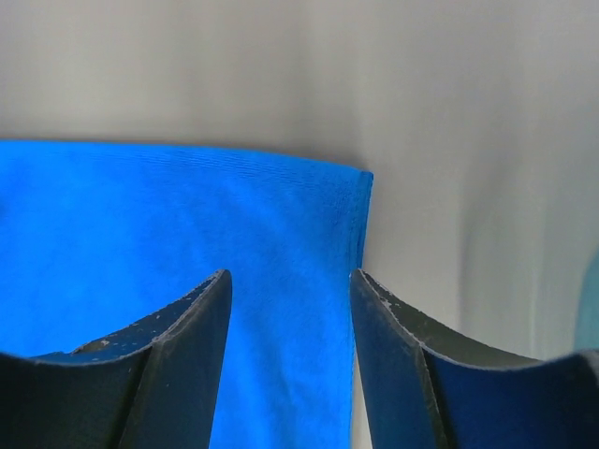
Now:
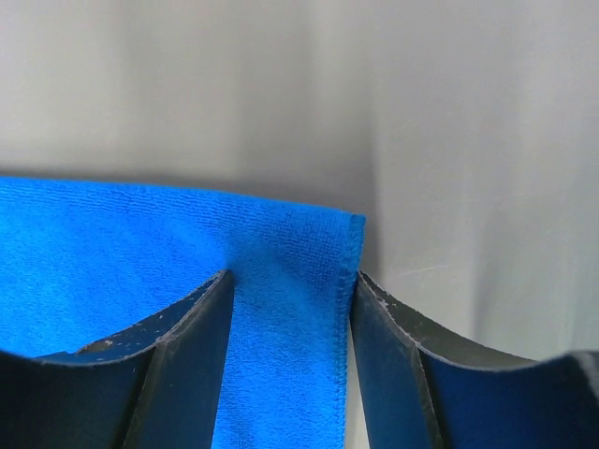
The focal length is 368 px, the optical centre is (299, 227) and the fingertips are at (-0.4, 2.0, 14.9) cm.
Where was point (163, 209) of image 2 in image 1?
[214, 165]
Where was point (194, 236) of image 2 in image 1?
[238, 185]
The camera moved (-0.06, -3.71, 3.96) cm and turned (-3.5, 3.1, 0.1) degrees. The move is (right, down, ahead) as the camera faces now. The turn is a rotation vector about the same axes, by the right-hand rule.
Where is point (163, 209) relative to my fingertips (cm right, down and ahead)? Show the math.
Same point in image 1: (214, 165)
Lens distortion: small
Without the rotation = (214, 165) rotated by (3.5, -3.1, -0.1) degrees = (191, 141)
Disparity in y = 141 - 209 = -68 px
Pixels from centre = 141 - 227 = -86 px
Depth = (focal length * move down - pixels from centre * move ahead) / disparity = (368 * (-3.71) - (-86) * 3.96) / (-68) = (-1365.28 - (-340.56)) / (-68) = -1024.72 / (-68) = 15.1 cm
Right of the camera = (x - centre x) * depth / focal length = (163 - 299) * 15.1 / 368 = -5.6 cm
Down from the camera = (y - centre y) * depth / focal length = (209 - 227) * 15.1 / 368 = -0.7 cm
Offset = (right, down, depth) - fingertips = (-5.6, -0.7, 15.1) - (-0.4, 2.0, 14.9) = (-5.2, -2.7, 0.2) cm
Between the fingers? no
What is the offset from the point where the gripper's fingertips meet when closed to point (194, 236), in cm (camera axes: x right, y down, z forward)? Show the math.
Same point in image 1: (238, 185)
Lens distortion: small
Without the rotation = (238, 185) rotated by (3.5, -3.1, -0.1) degrees = (217, 162)
Disparity in y = 162 - 236 = -74 px
Pixels from centre = 162 - 227 = -65 px
Depth = (focal length * move down - pixels from centre * move ahead) / disparity = (368 * (-3.71) - (-65) * 3.96) / (-74) = (-1365.28 - (-257.4)) / (-74) = -1107.88 / (-74) = 15.0 cm
Right of the camera = (x - centre x) * depth / focal length = (194 - 299) * 15.0 / 368 = -4.3 cm
Down from the camera = (y - centre y) * depth / focal length = (236 - 227) * 15.0 / 368 = 0.4 cm
Offset = (right, down, depth) - fingertips = (-4.3, 0.4, 15.0) - (-0.4, 2.0, 14.9) = (-3.9, -1.6, 0.1) cm
Between the fingers? maybe
